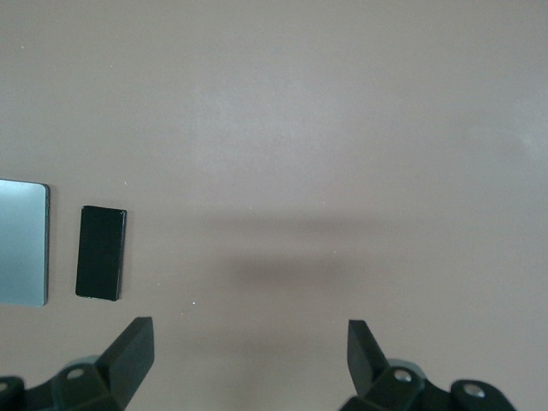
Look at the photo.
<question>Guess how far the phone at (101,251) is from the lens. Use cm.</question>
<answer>Approx. 55.6 centimetres.</answer>
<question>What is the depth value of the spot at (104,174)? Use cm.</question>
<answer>Approx. 54.6 centimetres.</answer>
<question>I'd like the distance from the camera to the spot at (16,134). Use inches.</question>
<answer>Approx. 21.1 inches.</answer>
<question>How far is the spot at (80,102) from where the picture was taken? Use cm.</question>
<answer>Approx. 53.0 centimetres.</answer>
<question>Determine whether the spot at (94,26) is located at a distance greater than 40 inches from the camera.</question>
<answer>Nope.</answer>
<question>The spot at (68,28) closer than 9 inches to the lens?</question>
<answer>Nope.</answer>
